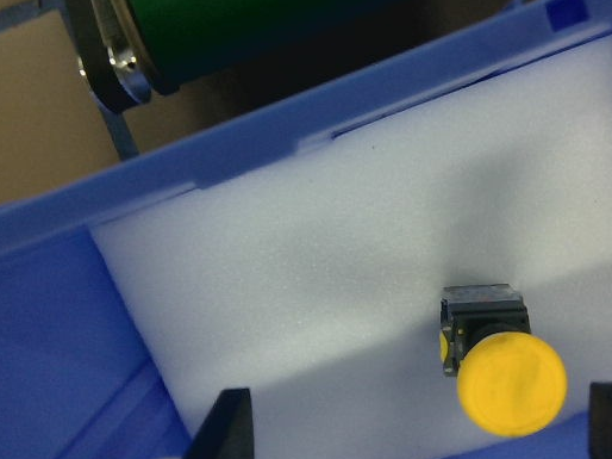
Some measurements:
Q: With the gripper opened to 0.054 m, will the yellow button located at (512, 377) fit between the fingers? Reply YES or NO.
A: YES.
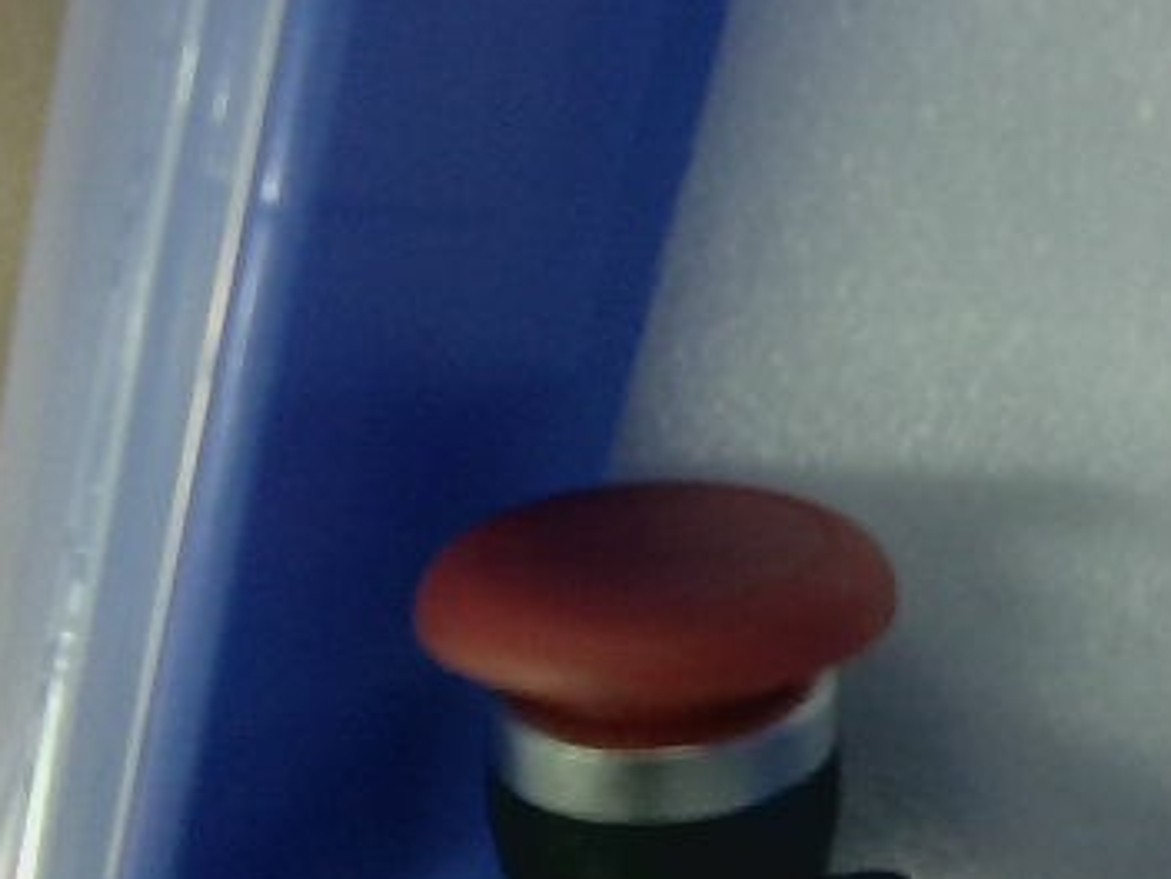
Q: With the gripper opened to 0.081 m, will the red-capped button located at (650, 610) fit between the fingers? Reply YES or NO.
A: YES.
